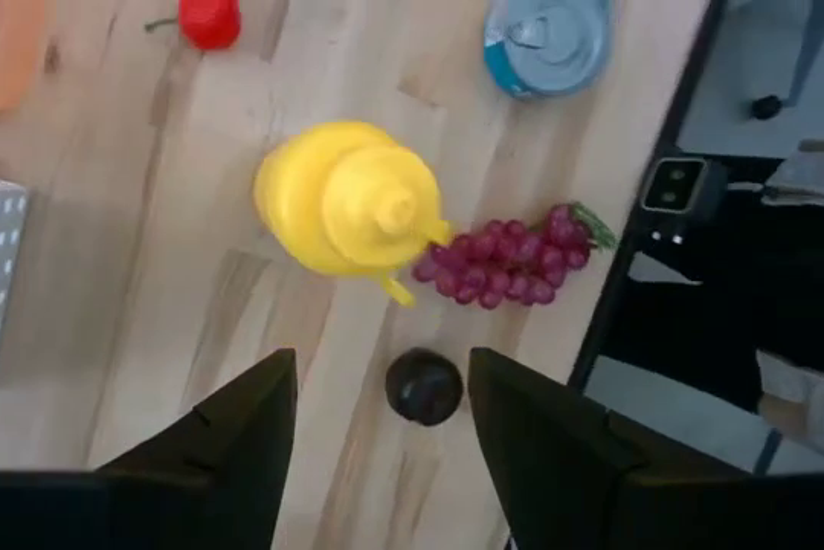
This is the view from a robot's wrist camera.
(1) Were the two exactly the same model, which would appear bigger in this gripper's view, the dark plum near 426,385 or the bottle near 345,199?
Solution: The bottle.
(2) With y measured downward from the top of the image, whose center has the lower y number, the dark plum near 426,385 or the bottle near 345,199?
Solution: The bottle.
